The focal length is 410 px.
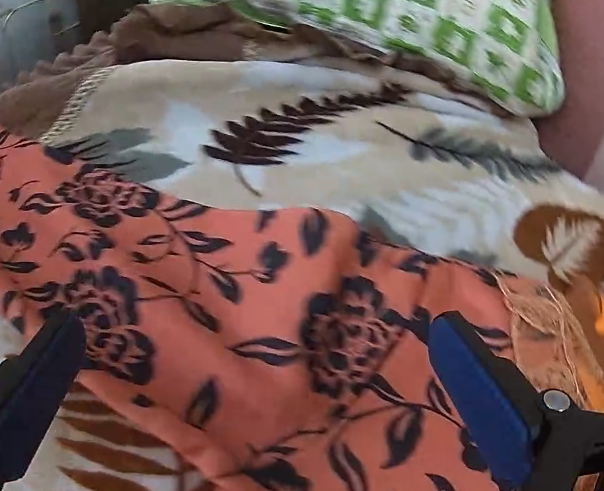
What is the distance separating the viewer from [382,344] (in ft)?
0.71

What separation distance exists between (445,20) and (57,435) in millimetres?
437

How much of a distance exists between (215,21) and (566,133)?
0.43 m

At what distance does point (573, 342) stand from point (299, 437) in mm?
201

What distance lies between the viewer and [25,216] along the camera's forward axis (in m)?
0.23

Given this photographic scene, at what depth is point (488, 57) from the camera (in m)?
0.33

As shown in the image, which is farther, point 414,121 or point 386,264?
point 414,121

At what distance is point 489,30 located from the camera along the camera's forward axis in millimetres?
318

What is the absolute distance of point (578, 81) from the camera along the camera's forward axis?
38.0cm

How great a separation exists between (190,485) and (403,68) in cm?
37.6

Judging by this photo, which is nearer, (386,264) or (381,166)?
(386,264)

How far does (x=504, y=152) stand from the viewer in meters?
0.37

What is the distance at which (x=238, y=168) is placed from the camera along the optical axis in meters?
0.30

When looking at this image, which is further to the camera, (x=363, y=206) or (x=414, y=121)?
(x=414, y=121)

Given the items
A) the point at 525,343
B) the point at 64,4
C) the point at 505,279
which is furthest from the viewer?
the point at 64,4

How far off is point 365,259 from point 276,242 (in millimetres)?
55

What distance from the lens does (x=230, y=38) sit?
1.123 feet

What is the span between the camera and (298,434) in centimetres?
17.8

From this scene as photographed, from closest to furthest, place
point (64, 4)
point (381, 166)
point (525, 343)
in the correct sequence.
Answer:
point (525, 343) → point (381, 166) → point (64, 4)

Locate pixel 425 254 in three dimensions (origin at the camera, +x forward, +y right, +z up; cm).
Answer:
(25.7, 8.0, -0.7)

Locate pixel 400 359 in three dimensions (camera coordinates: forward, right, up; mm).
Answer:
(213, 54, -63)

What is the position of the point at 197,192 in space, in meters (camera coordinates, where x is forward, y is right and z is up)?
(0.280, -0.074, 0.037)

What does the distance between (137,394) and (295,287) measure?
98 mm
